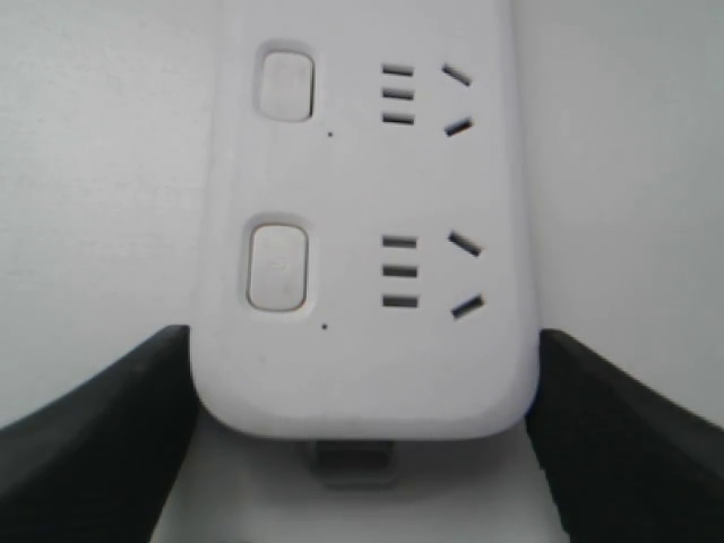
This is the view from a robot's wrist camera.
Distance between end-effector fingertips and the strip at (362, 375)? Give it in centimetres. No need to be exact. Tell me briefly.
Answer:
My estimate: 3 cm.
